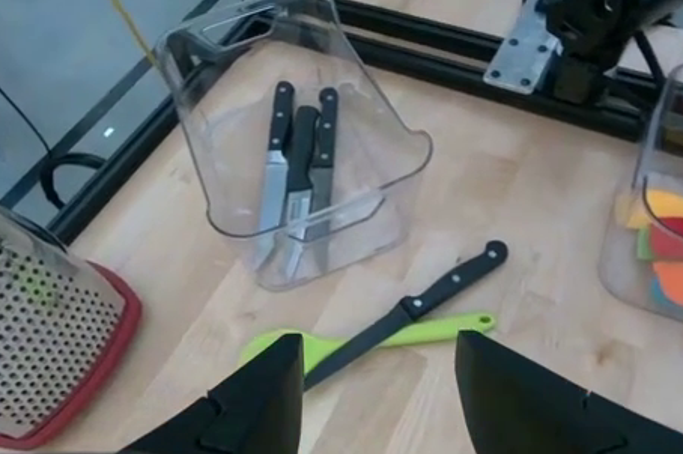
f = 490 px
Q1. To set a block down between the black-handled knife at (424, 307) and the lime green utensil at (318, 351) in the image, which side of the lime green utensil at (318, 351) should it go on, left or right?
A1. right

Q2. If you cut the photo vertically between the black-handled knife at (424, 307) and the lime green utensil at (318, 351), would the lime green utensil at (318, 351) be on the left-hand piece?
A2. yes

